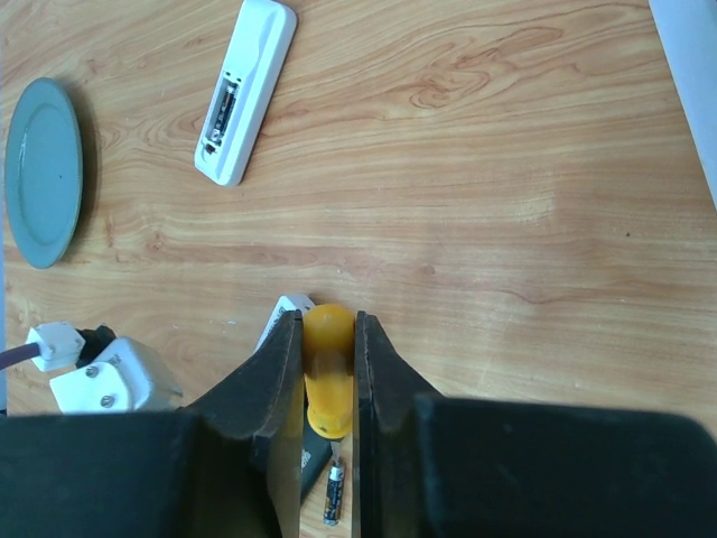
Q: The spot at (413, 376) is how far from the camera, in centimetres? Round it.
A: 9 centimetres
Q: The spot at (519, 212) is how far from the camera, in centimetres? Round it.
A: 25 centimetres
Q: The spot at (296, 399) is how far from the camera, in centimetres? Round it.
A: 10 centimetres
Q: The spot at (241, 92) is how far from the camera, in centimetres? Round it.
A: 33 centimetres
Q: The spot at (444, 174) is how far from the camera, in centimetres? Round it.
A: 27 centimetres
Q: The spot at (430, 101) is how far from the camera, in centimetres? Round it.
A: 27 centimetres
